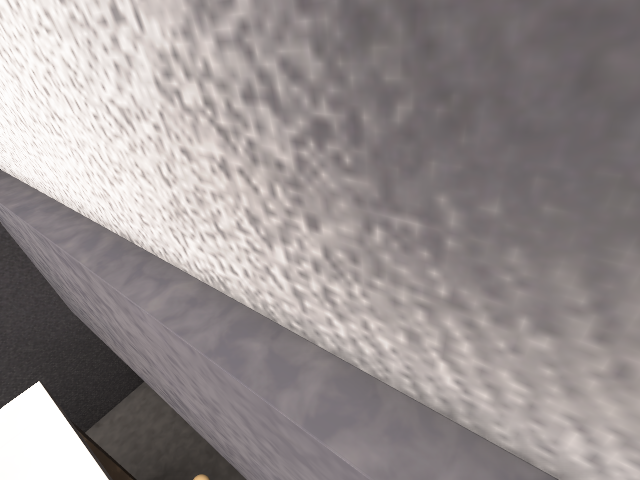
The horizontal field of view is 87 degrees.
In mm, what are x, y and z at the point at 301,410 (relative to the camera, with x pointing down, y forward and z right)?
(161, 317, -17)

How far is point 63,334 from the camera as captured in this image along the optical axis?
1513 mm

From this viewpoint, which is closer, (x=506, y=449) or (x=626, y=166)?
(x=626, y=166)

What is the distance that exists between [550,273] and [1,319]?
1805mm

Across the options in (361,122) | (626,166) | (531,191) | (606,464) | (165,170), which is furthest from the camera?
(165,170)

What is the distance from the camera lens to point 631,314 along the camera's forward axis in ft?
0.523

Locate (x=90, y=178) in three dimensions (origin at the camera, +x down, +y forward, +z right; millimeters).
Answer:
(-100, 545, -372)

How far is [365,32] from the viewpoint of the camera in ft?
0.536

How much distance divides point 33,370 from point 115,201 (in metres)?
1.445

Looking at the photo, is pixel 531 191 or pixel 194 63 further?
pixel 194 63

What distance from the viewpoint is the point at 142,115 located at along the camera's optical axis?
0.336 meters

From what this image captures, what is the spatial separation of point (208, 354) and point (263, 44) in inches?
12.57

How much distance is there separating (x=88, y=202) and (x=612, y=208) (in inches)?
29.27

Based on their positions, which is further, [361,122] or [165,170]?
[165,170]

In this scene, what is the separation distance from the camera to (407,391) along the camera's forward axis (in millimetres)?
315

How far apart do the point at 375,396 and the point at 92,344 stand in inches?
70.23

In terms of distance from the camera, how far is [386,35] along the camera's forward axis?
6.23 inches

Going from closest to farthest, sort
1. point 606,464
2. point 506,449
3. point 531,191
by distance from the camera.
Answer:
point 531,191
point 606,464
point 506,449

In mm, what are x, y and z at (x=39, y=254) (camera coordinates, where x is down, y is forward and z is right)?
(39, 898, -750)

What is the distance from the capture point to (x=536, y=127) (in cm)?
14.2

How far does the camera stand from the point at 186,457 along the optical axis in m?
1.572

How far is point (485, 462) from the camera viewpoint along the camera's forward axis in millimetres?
266

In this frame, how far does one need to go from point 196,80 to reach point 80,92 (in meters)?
0.236
